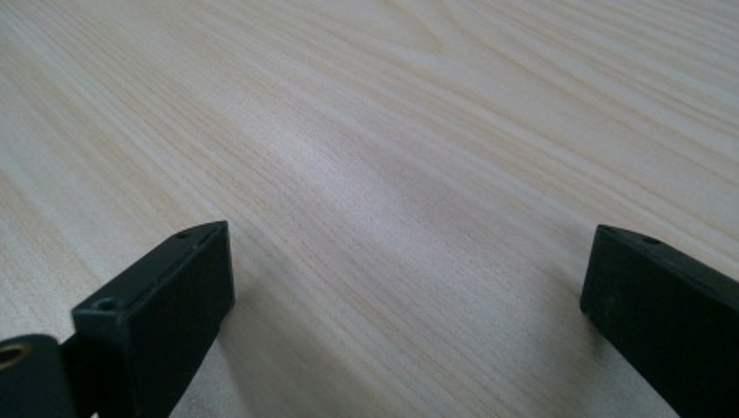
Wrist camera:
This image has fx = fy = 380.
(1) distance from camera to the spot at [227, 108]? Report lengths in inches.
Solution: 5.0
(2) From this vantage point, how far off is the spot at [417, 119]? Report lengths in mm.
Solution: 126
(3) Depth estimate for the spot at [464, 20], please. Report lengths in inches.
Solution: 5.9
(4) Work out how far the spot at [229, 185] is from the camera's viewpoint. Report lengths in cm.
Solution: 11.4
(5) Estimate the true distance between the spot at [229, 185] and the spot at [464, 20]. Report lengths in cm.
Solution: 11.1
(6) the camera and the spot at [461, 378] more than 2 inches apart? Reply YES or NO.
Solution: YES.
